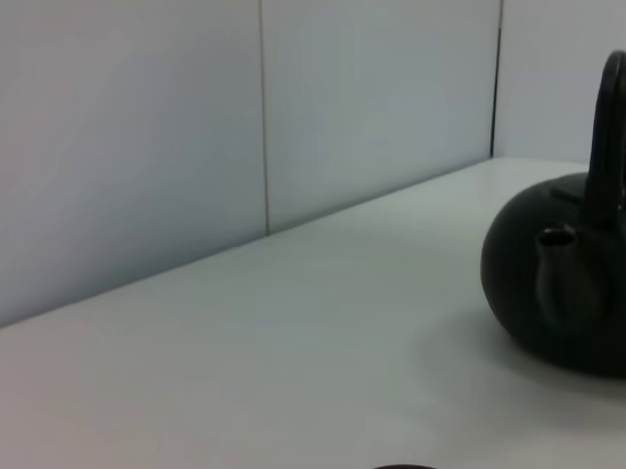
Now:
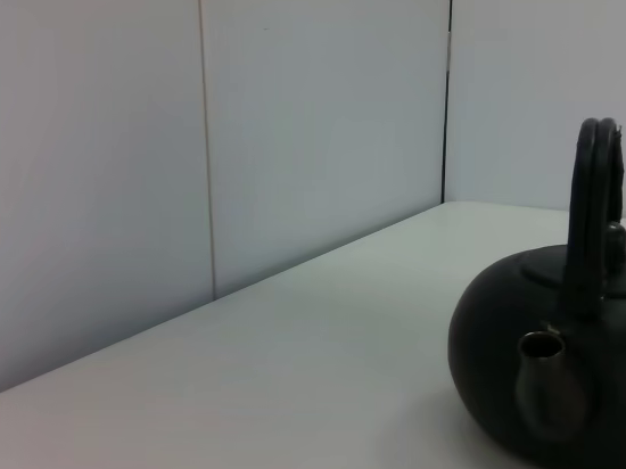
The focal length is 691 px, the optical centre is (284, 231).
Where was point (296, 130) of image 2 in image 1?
[348, 80]
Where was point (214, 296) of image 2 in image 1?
[267, 232]
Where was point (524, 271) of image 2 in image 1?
[552, 191]
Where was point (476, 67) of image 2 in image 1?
[528, 23]
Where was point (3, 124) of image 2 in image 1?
[86, 63]
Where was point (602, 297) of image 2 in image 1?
[620, 206]
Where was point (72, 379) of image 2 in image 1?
[143, 293]
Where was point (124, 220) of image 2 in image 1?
[189, 156]
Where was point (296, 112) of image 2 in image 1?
[348, 62]
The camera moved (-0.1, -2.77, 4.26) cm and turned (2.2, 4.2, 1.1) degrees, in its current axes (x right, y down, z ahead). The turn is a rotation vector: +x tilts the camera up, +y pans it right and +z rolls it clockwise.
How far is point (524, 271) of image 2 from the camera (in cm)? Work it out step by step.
Same point in image 1: (552, 191)
Lens distortion: small
Corrected for the turn = (552, 191) rotated by (-2.2, -4.2, -1.1) degrees = (494, 214)
Disparity in y = 214 - 271 = -57 px
Pixels from centre = 214 - 231 = -17 px
Depth = (focal length × move down - pixels from centre × move ahead) / disparity = (691 × (-2.77) - (-17) × 4.26) / (-57) = (-1914.07 - (-72.42)) / (-57) = -1841.65 / (-57) = 32.3 cm
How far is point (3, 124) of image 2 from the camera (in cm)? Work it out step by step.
Same point in image 1: (86, 63)
Lens distortion: small
Corrected for the turn = (86, 63) rotated by (-2.2, -4.2, -1.1) degrees = (29, 92)
Disparity in y = 92 - 124 = -32 px
Pixels from centre = 92 - 231 = -139 px
Depth = (focal length × move down - pixels from centre × move ahead) / disparity = (691 × (-2.77) - (-139) × 4.26) / (-32) = (-1914.07 - (-592.14)) / (-32) = -1321.93 / (-32) = 41.3 cm
